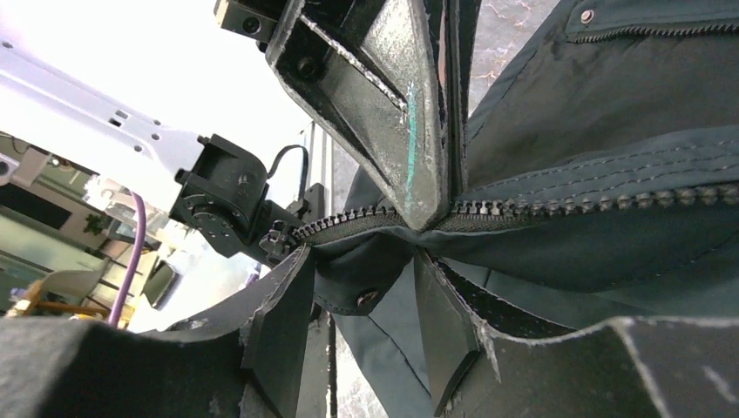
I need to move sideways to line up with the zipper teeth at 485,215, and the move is three centimetres to the right.
